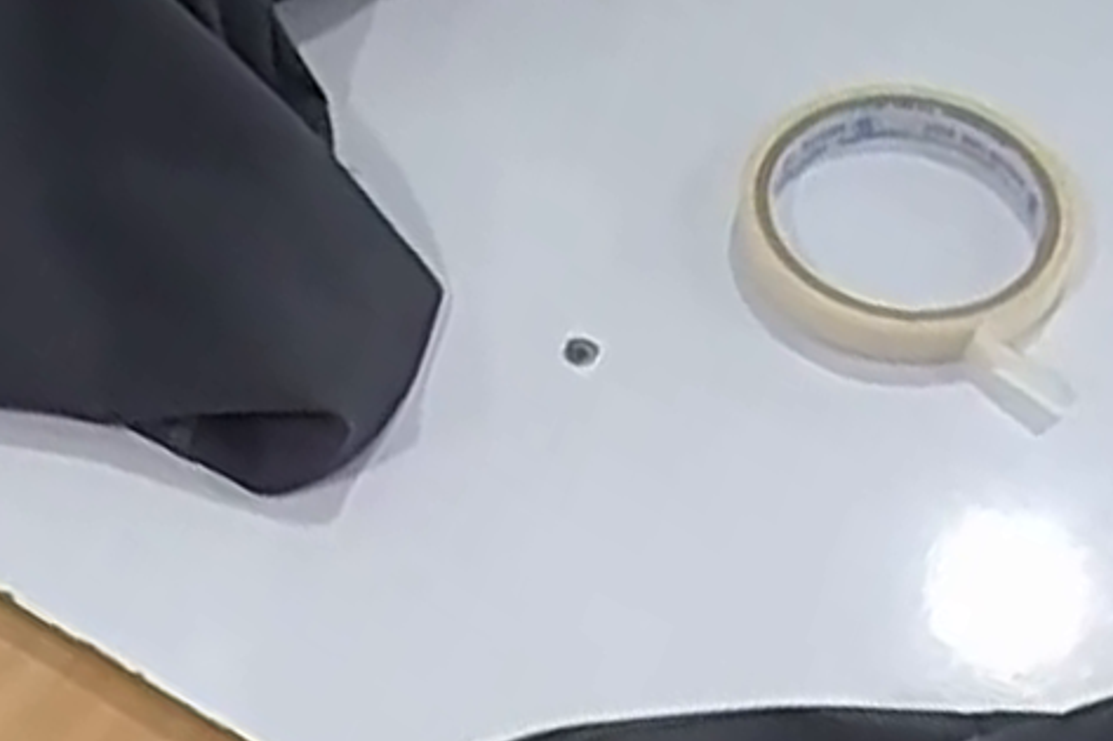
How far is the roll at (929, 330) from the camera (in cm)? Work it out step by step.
Edge pixels: (730, 258), (1082, 258)
Real span ≈ 9.5 cm
Apparent span = 1082 − 730 = 352 px
Focal length ≈ 1780 px
Distance from the camera = focal length × real span ÷ apparent span = 1780 × 9.5 ÷ 352 = 48.0 cm
